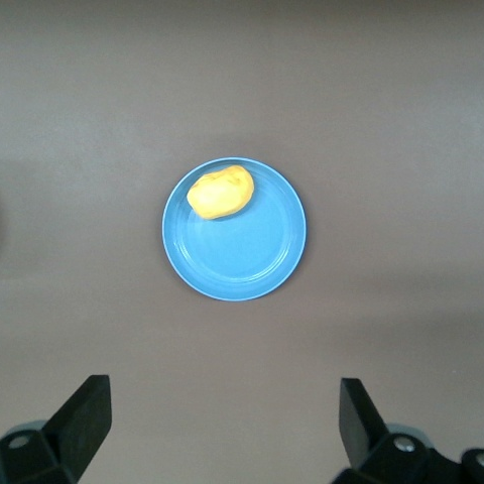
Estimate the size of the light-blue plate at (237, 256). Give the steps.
Actual size: about 20.0 cm
Edge pixels: (162, 229), (306, 229)
Size in pixels = 306 - 162 = 144 px
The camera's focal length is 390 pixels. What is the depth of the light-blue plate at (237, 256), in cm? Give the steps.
Depth = focal length * actual size / size in pixels = 390 * 20.0 / 144 = 54.2 cm
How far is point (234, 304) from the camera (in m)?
0.573
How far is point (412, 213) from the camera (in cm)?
55.2
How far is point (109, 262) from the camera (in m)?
0.573
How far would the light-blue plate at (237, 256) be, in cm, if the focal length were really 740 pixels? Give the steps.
Depth = focal length * actual size / size in pixels = 740 * 20.0 / 144 = 102.8 cm
